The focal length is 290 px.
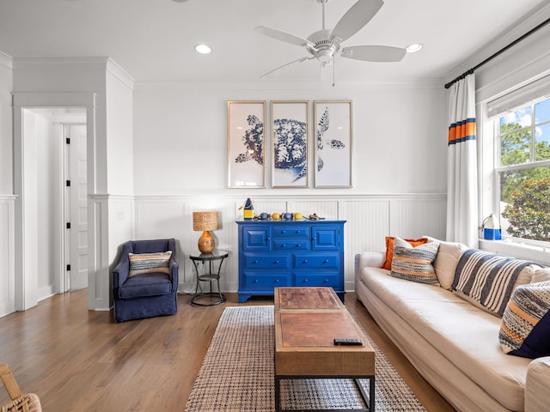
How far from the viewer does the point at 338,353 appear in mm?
1590

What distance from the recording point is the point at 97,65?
11.2ft

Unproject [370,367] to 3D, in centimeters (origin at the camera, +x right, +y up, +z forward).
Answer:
(52, -89, 159)

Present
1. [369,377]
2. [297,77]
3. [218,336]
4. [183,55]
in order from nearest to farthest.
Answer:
[369,377] → [218,336] → [183,55] → [297,77]

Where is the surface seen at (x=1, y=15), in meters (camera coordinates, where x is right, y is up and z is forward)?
(-2.41, 1.68, 2.56)

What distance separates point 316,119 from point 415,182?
5.40 feet

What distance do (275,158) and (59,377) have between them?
124 inches

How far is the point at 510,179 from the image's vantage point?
10.4ft

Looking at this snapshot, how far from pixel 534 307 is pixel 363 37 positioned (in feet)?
8.84

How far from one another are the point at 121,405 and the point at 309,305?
1414 mm

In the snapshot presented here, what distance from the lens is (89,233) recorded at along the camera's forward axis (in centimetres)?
343

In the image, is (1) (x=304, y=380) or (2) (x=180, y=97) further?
(2) (x=180, y=97)

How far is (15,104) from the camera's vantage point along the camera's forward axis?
3436 mm

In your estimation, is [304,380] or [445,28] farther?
[445,28]

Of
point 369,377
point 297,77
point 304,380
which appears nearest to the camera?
point 369,377

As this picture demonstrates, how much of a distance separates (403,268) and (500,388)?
1.74 m

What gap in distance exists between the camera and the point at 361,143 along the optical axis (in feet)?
13.4

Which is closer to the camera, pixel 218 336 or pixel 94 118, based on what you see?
pixel 218 336

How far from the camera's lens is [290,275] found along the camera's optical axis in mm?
3572

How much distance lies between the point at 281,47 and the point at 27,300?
163 inches

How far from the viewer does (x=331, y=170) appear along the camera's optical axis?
4062 millimetres

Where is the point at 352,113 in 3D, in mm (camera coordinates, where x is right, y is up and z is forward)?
(1085, 1289, 4062)

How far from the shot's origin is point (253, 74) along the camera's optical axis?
3.79 m
